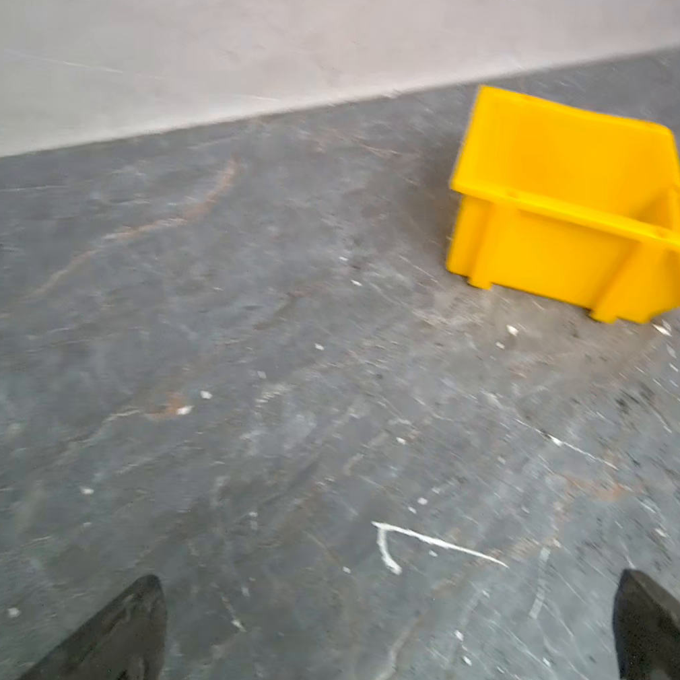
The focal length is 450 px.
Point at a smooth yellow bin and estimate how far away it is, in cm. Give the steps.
Location: (573, 230)
Endpoints: (567, 301), (608, 115)
Apparent size = √((608 - 567)² + (301 - 115)²) = 190 px
Physical size ≈ 13.0 cm
Depth = focal length · physical size / apparent size = 450 · 13.0 / 190 = 30.8 cm
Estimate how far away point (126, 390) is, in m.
0.27
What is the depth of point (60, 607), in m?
0.21
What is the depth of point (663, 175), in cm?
34.5
